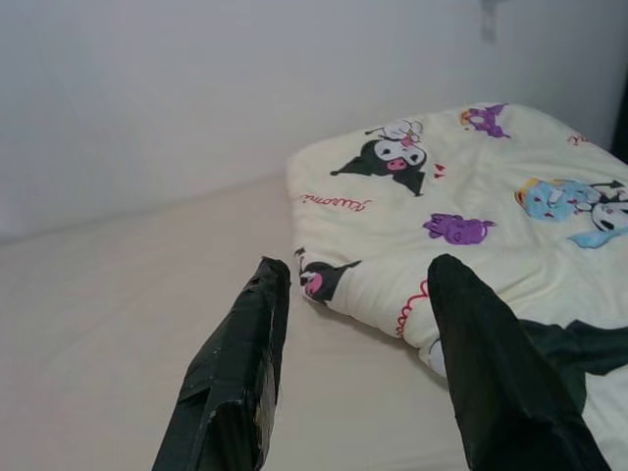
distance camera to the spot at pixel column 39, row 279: 93.4 centimeters.
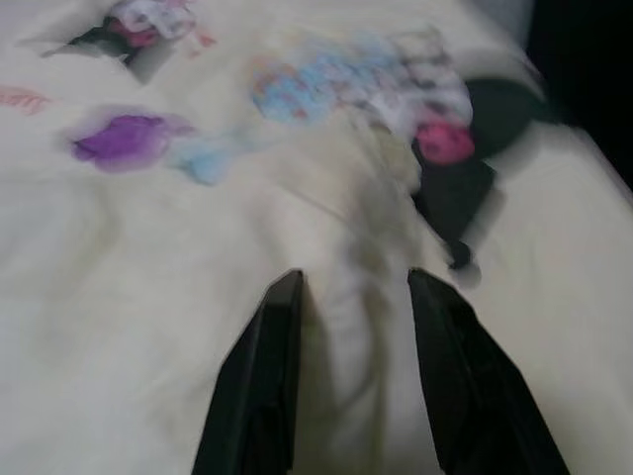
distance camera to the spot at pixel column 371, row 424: 9.8 centimeters.
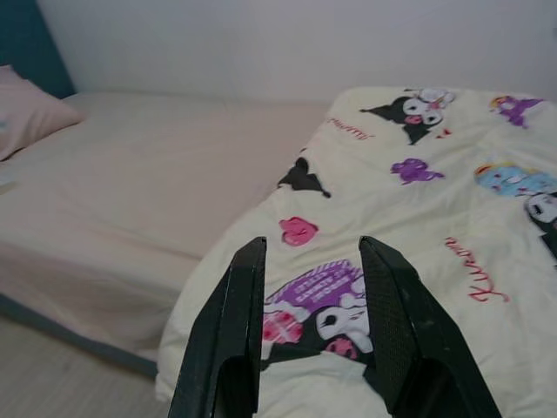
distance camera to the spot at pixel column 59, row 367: 101.1 centimeters.
